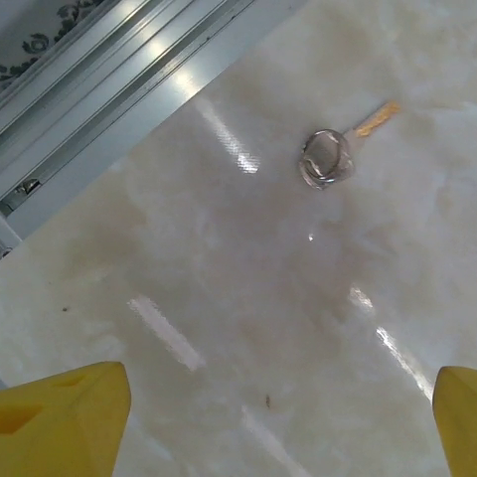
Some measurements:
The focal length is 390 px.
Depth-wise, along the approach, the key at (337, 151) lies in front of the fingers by 11.0 cm.
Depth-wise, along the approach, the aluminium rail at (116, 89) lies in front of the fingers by 13.4 cm.
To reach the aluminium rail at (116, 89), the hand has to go left.
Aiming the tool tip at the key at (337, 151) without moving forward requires 2.5 cm right and 3.0 cm up.
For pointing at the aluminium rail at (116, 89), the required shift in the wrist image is up.
